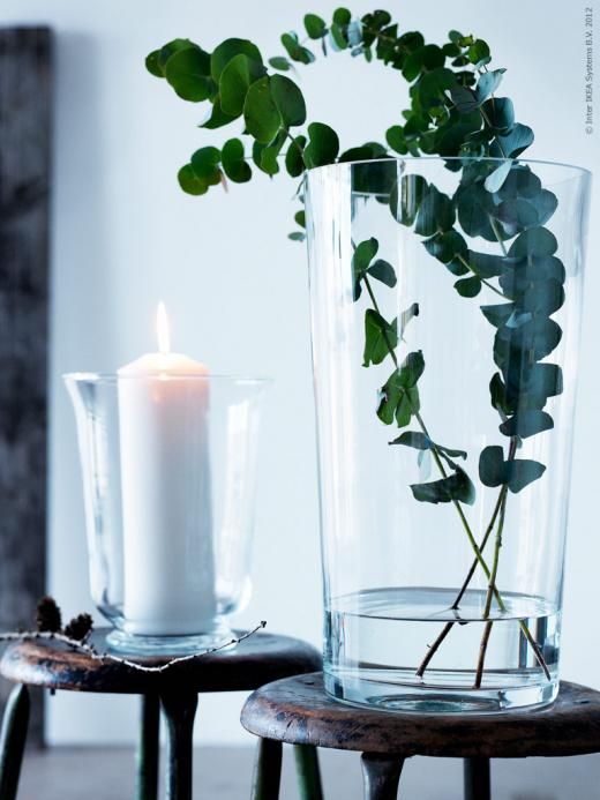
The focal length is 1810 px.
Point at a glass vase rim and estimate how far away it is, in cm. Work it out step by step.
Pixel: (455, 158)
Edge pixels: (309, 167), (591, 170)
Size in pixels = sqrt((591 - 309)**2 + (170 - 167)**2) = 282 px
Physical size ~ 21.8 cm
Distance from the camera = focal length * physical size / size in pixels = 1810 * 21.8 / 282 = 139.9 cm
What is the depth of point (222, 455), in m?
1.742
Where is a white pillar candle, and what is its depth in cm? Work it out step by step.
Pixel: (166, 493)
Edge pixels: (162, 304), (171, 634)
Size in pixels = sqrt((171 - 162)**2 + (634 - 304)**2) = 330 px
Physical size ~ 31.0 cm
Distance from the camera = focal length * physical size / size in pixels = 1810 * 31.0 / 330 = 170.0 cm
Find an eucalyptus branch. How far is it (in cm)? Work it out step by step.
Pixel: (474, 207)
Edge pixels: (308, 17), (548, 673)
Size in pixels = sqrt((548 - 308)**2 + (673 - 17)**2) = 699 px
Physical size ~ 56.2 cm
Distance from the camera = focal length * physical size / size in pixels = 1810 * 56.2 / 699 = 145.5 cm
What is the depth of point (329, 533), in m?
1.404
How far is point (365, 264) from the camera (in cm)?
137.6
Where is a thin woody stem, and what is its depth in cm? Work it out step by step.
Pixel: (456, 502)
Edge pixels: (366, 277), (549, 675)
Size in pixels = sqrt((549 - 366)**2 + (675 - 277)**2) = 438 px
Physical size ~ 33.1 cm
Distance from the camera = focal length * physical size / size in pixels = 1810 * 33.1 / 438 = 136.8 cm
